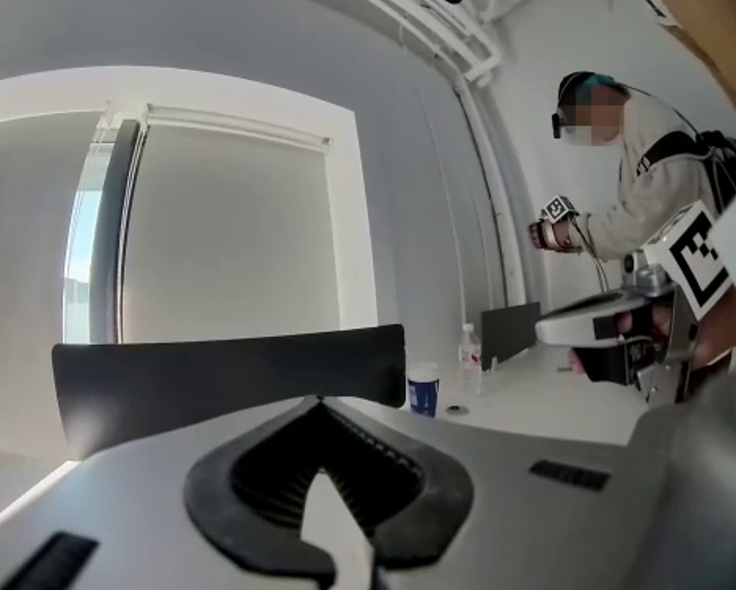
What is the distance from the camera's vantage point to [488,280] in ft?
4.05

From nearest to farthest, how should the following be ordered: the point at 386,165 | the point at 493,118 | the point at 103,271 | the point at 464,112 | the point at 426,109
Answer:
the point at 103,271 < the point at 386,165 < the point at 426,109 < the point at 464,112 < the point at 493,118

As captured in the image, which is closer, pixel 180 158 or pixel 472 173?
pixel 180 158

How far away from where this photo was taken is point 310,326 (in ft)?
2.53

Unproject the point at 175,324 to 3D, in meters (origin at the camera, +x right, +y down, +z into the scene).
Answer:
(-0.517, 0.088, 0.510)

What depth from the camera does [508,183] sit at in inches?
56.65

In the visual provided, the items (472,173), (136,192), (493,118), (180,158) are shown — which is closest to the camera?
(136,192)

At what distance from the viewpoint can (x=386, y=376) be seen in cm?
61.2

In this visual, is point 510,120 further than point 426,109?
Yes

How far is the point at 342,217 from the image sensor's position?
0.83 meters

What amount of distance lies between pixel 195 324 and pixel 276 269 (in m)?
0.30

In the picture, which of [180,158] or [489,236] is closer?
[180,158]

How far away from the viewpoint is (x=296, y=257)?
75.9cm

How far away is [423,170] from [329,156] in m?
0.42

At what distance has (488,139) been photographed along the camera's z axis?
1.38m

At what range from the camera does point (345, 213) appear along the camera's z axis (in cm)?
81.4

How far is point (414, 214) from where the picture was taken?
0.90 meters

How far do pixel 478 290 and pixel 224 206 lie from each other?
1152mm

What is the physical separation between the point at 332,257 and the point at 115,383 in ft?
2.40

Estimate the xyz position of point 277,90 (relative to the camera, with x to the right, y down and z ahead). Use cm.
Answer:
(-25.8, -65.7, 56.9)

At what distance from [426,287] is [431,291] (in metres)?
0.03

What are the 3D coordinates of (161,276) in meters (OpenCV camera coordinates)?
(-0.558, -0.049, 0.493)

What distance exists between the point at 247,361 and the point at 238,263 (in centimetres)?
35.7
